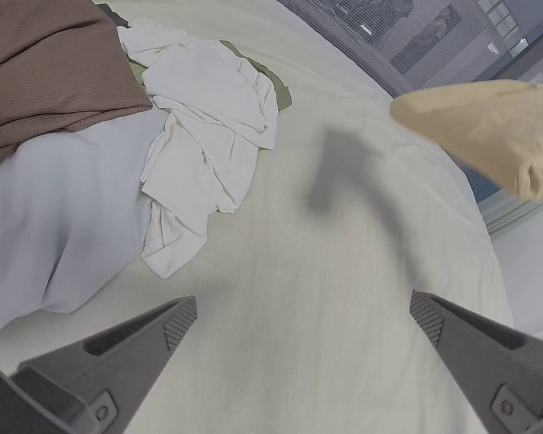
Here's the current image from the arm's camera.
**Quick one: depth of pixel 385,7? No need to be exact. Reply in plain English.**
The camera depth at pixel 385,7 is 69 cm.

**Estimate the distance between the camera and pixel 465,14. No need to be exact. Reply in plain English.**
The z-distance from the camera to pixel 465,14 is 54 cm.

**Pixel 212,368 and pixel 291,247: which one is nearer to the camera? Reply in plain English.**
Comparing pixel 212,368 with pixel 291,247, the nearer to the camera is pixel 212,368.

**distance from pixel 465,14 to pixel 291,247? No need to be exact. Reply in plain English.**
A straight line from pixel 465,14 to pixel 291,247 would be 127 cm long.

**Depth to pixel 429,280, please. No need to be exact. Reply in plain English.**
The camera sees pixel 429,280 at a depth of 36 cm.

**is pixel 423,341 closer than 51 cm to the camera
(Y/N)**
Y.

